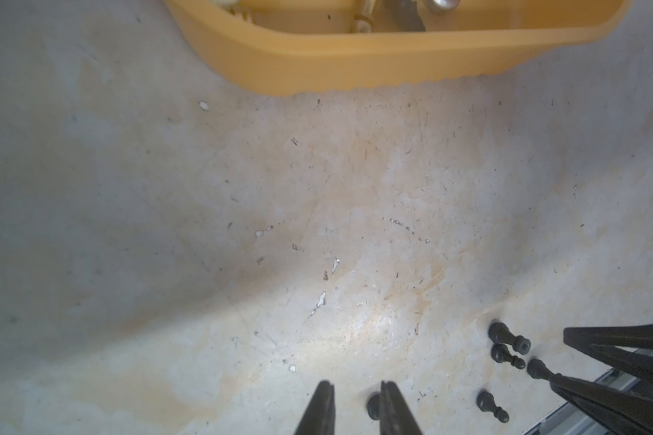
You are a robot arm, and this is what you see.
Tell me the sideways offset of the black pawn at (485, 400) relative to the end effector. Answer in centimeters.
Around 11.5 cm to the right.

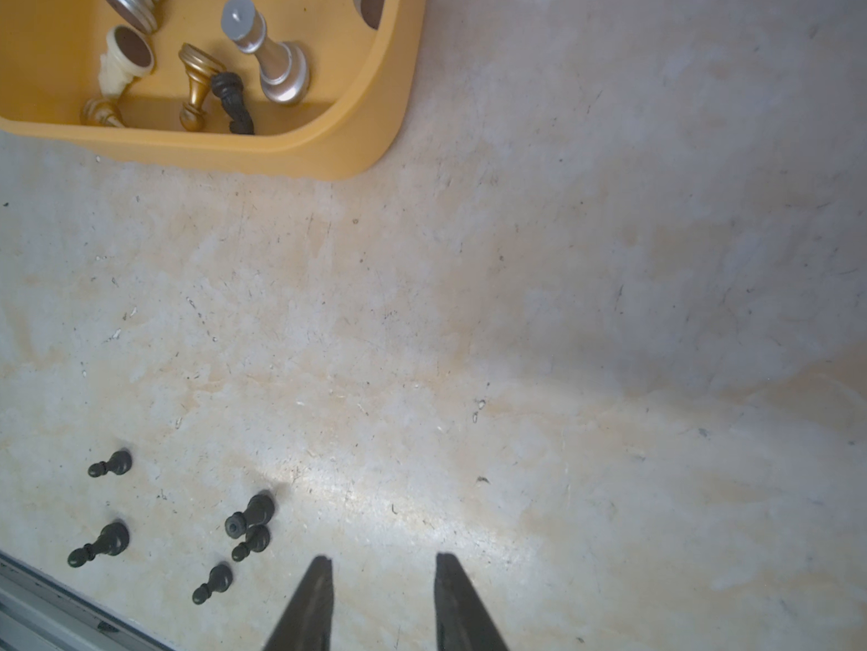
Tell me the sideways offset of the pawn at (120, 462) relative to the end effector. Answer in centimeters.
Around 18.5 cm to the left.

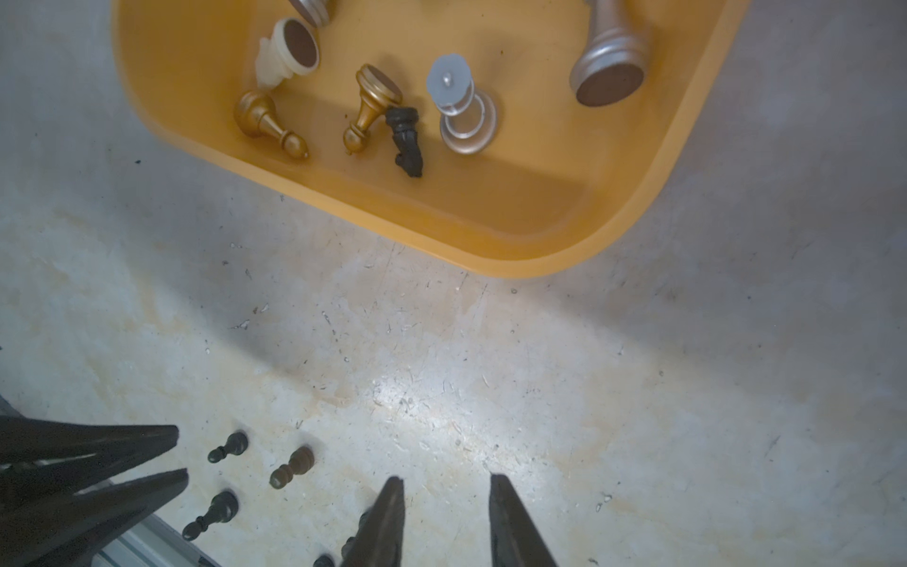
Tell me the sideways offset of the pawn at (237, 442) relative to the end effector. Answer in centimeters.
Around 15.5 cm to the left.

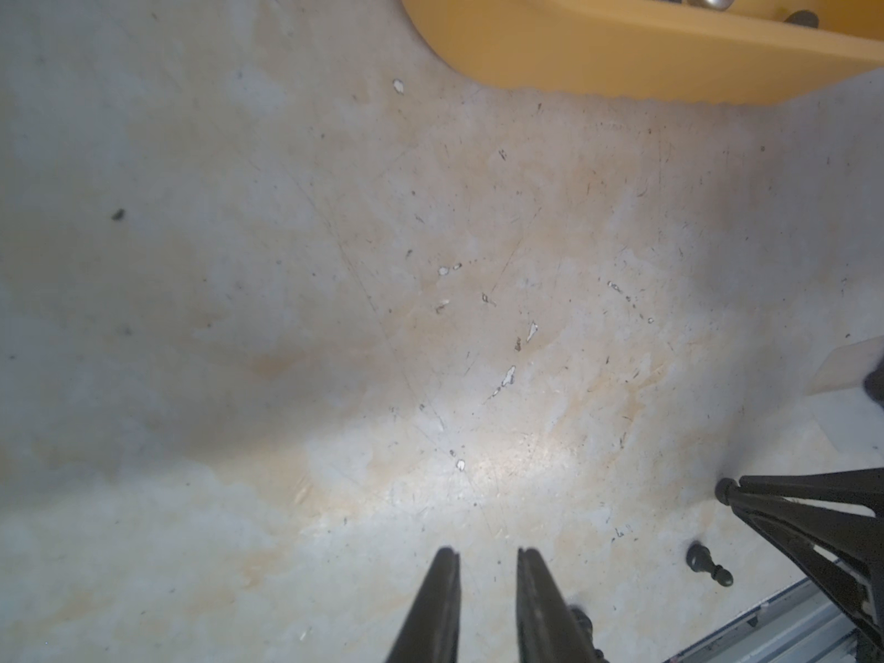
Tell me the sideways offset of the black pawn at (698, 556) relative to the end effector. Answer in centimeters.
Around 13.5 cm to the right.

